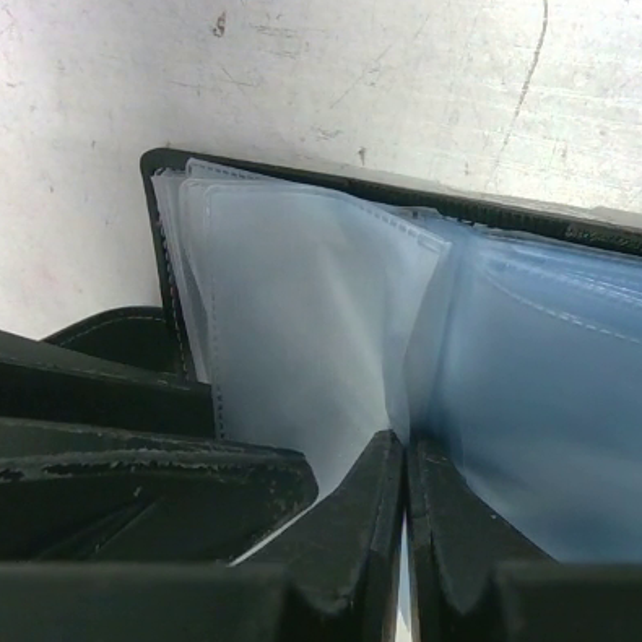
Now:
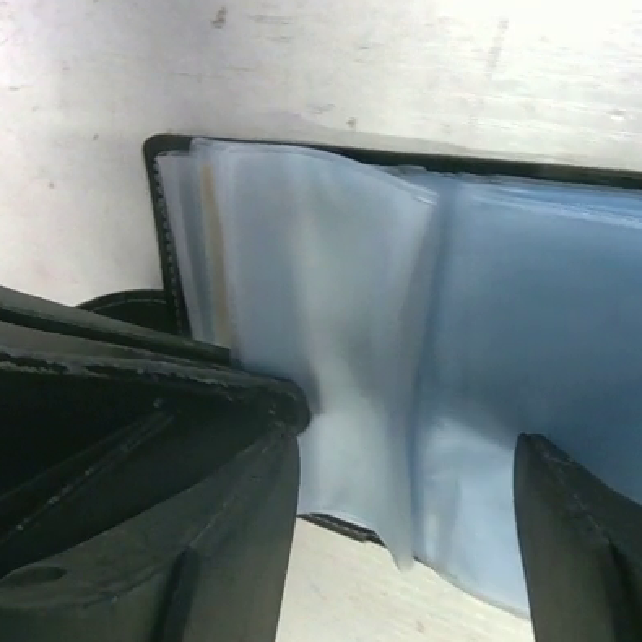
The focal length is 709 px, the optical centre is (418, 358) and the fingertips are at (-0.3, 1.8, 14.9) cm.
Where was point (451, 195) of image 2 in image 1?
[463, 250]
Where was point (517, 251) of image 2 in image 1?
[538, 324]
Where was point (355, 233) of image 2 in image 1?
[361, 283]
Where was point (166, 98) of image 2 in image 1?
[165, 108]
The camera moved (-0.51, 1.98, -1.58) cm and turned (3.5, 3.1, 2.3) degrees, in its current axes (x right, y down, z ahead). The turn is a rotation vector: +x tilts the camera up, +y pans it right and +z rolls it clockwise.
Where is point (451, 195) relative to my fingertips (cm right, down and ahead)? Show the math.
Same point in image 1: (463, 250)
Lens distortion: small
Without the rotation = (463, 250) rotated by (-3.5, -3.1, -2.3) degrees = (421, 293)
Disparity in y = 293 - 195 = 98 px
Pixels from centre = 293 - 358 = -65 px
Depth = (focal length · move down - pixels from centre · move ahead) / disparity = (709 · 1.98 - (-65) · (-1.58)) / 98 = (1403.82 - 102.7) / 98 = 1301.12 / 98 = 13.3 cm
Right of the camera = (x - centre x) · depth / focal length = (451 - 418) · 13.3 / 709 = 0.6 cm
Down from the camera = (y - centre y) · depth / focal length = (195 - 358) · 13.3 / 709 = -3.1 cm
Offset = (right, down, depth) - fingertips = (0.6, -3.1, 13.3) - (-0.3, 1.8, 14.9) = (0.9, -4.9, -1.6) cm
Between the fingers? no
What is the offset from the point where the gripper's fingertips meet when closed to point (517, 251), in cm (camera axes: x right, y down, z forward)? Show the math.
Same point in image 1: (538, 324)
Lens distortion: small
Without the rotation = (538, 324) rotated by (-3.5, -3.1, -2.3) degrees = (498, 363)
Disparity in y = 363 - 251 = 112 px
Pixels from centre = 363 - 358 = 5 px
Depth = (focal length · move down - pixels from centre · move ahead) / disparity = (709 · 1.98 - 5 · (-1.58)) / 112 = (1403.82 - (-7.9)) / 112 = 1411.72 / 112 = 12.6 cm
Right of the camera = (x - centre x) · depth / focal length = (517 - 418) · 12.6 / 709 = 1.8 cm
Down from the camera = (y - centre y) · depth / focal length = (251 - 358) · 12.6 / 709 = -1.9 cm
Offset = (right, down, depth) - fingertips = (1.8, -1.9, 12.6) - (-0.3, 1.8, 14.9) = (2.1, -3.7, -2.3) cm
Between the fingers? no
